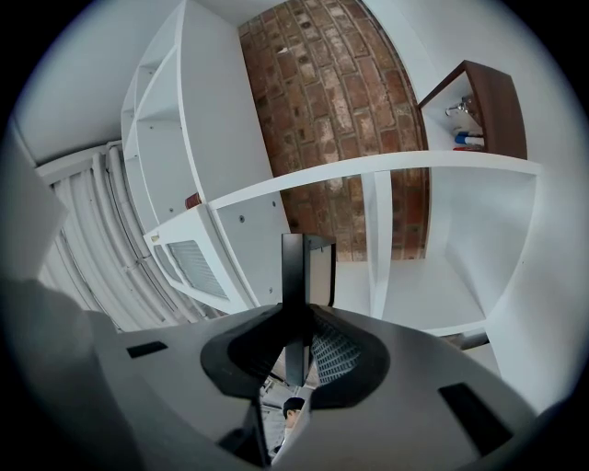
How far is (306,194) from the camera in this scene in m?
0.45

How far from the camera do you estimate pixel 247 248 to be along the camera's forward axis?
0.873 ft

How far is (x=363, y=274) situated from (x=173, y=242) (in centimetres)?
52.6

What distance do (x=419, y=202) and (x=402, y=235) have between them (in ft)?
0.38

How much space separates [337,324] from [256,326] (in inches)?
1.82

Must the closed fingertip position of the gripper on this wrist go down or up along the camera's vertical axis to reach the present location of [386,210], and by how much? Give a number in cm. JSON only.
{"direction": "up", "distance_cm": 7.7}

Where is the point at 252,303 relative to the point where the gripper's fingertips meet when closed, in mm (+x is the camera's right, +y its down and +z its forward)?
(-92, 100, 179)

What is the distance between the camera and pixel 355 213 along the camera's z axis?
42.1 centimetres

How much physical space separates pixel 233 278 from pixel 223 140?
11.08 inches

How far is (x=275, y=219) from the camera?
369mm

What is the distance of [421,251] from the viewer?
0.38 meters

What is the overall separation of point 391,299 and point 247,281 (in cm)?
30.3

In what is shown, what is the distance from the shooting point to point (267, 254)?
32.6 cm

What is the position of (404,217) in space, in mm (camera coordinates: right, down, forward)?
(334, -54, 366)

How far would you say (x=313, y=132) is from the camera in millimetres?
359

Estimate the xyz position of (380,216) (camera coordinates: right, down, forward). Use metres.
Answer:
(0.083, -0.018, 0.125)

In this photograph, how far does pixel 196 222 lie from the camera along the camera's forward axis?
0.21 metres

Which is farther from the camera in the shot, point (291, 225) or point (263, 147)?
point (291, 225)

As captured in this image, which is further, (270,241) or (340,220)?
(340,220)

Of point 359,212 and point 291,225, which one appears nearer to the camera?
point 359,212

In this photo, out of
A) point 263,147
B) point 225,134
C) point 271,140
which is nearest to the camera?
point 225,134

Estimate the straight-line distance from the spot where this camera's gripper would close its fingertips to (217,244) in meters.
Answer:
0.18

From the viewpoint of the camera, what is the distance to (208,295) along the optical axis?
35.9 centimetres

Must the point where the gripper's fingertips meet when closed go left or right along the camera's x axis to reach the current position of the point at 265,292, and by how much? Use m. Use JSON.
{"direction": "left", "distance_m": 0.066}

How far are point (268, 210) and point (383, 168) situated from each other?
0.910ft

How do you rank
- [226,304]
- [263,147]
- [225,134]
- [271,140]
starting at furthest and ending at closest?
1. [271,140]
2. [263,147]
3. [226,304]
4. [225,134]

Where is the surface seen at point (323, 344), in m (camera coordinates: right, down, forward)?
(0.018, 0.072, 0.077)
